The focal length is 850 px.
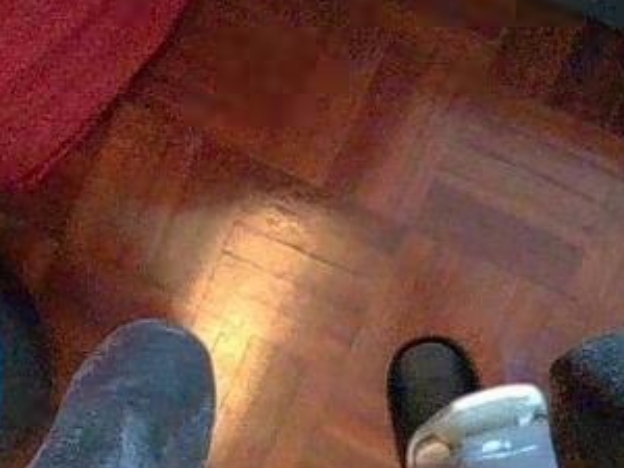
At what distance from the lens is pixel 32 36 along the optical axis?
0.50m

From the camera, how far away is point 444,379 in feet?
1.97

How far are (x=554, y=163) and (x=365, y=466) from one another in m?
0.27

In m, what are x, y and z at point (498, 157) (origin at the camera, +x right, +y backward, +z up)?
(0.137, -0.638, 0.056)

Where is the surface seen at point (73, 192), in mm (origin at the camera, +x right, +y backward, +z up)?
(-188, -668, 31)

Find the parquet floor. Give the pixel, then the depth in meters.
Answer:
(338, 246), 0.647 meters

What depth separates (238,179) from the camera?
0.66 m

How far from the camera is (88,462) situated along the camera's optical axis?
6.6cm

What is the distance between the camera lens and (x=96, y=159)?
66.7 cm

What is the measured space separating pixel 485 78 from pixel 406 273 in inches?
6.14

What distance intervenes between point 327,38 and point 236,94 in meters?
0.08

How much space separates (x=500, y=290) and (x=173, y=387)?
57.4 cm

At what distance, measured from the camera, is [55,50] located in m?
0.54

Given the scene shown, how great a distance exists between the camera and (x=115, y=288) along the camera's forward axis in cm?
66.3

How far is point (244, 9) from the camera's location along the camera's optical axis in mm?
657
